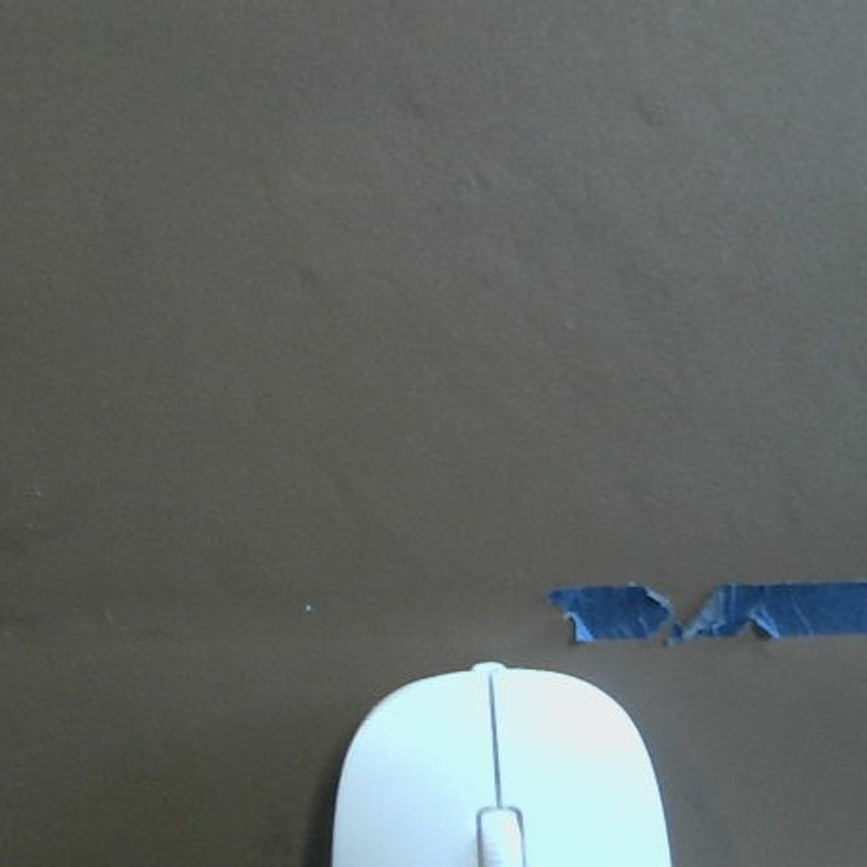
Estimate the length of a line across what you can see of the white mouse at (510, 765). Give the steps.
Actual size ≈ 5.2 cm
Endpoints: (345, 765), (651, 765)
Size in pixels = 651 - 345 = 306 px
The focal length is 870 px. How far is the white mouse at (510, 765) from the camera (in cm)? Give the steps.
Depth = focal length * actual size / size in pixels = 870 * 5.2 / 306 = 14.8 cm
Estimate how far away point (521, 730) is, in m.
0.15
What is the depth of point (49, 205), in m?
0.16
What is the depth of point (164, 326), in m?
0.16
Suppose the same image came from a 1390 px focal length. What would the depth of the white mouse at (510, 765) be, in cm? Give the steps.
Depth = focal length * actual size / size in pixels = 1390 * 5.2 / 306 = 23.6 cm
